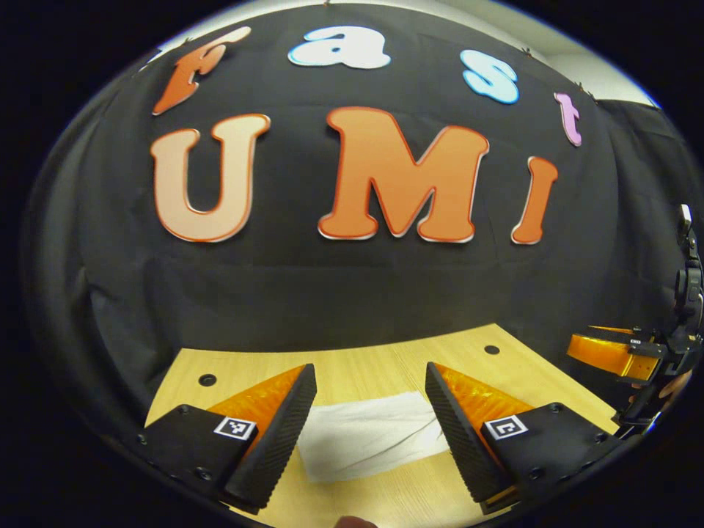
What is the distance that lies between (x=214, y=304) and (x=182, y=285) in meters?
0.099

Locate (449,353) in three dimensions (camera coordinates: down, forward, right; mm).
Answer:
(292, 581, 277)

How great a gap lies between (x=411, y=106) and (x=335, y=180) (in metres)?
0.248

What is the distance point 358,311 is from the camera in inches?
23.01

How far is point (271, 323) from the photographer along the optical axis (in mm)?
554

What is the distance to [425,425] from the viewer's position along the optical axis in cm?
32.8

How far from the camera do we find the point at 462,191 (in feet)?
1.513

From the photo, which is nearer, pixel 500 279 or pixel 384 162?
pixel 384 162

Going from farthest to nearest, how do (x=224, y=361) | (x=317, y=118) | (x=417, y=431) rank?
1. (x=224, y=361)
2. (x=317, y=118)
3. (x=417, y=431)

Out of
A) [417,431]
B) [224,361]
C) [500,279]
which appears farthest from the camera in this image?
[500,279]

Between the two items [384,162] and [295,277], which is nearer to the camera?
[384,162]

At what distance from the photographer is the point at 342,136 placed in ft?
1.254

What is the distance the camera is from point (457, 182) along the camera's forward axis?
17.71 inches

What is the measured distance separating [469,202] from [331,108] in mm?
384

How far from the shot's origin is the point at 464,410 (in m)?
0.079

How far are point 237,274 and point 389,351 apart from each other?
46.2 cm

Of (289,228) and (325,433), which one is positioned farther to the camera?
(289,228)

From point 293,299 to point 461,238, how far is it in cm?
44.1

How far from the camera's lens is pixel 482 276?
1.972 ft

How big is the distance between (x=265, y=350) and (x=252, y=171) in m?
0.509

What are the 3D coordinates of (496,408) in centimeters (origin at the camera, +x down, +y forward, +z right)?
(7.8, 7.3, 6.6)

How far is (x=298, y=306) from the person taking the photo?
553 millimetres

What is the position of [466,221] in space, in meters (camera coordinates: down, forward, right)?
(-0.116, 0.499, 0.272)
